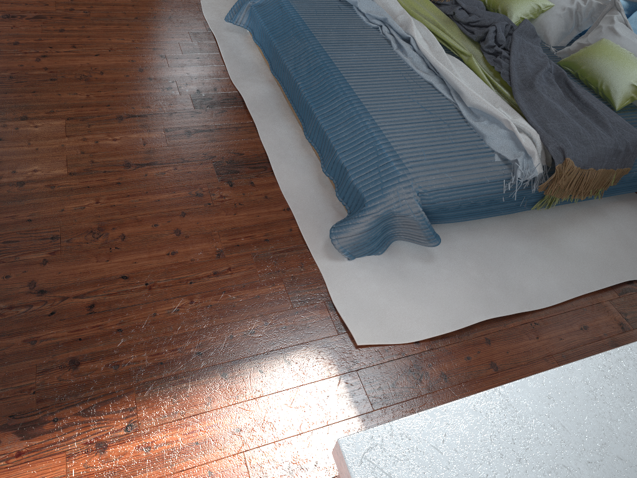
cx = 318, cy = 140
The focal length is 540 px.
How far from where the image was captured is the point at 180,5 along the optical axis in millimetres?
3550

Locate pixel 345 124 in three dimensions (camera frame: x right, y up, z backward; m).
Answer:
(0.12, 0.07, -2.38)

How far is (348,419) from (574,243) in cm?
135

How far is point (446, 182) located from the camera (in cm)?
214

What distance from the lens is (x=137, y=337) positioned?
170cm

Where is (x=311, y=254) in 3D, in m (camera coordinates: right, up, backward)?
(-0.03, -0.44, -2.09)

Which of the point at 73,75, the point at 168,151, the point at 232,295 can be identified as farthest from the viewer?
the point at 73,75

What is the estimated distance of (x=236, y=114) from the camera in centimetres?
272

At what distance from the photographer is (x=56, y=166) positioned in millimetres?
2218

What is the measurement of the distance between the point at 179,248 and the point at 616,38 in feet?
8.52

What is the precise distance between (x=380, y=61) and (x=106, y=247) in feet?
5.17

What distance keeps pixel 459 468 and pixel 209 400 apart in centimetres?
107

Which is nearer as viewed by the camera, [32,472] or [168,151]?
[32,472]

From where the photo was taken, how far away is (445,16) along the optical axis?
3.23 meters

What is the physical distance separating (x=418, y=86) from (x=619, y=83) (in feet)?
3.52

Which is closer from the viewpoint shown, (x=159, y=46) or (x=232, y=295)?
(x=232, y=295)

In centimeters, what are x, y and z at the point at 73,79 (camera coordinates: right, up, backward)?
(-122, 30, -270)

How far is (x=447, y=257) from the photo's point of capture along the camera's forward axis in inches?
85.3

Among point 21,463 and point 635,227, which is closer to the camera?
point 21,463

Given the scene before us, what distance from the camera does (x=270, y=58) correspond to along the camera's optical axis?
3009 mm

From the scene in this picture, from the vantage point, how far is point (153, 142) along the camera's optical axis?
2443 mm

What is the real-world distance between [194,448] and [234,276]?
585 mm

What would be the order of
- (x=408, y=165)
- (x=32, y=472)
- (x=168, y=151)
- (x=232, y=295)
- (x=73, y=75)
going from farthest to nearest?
(x=73, y=75) → (x=168, y=151) → (x=408, y=165) → (x=232, y=295) → (x=32, y=472)
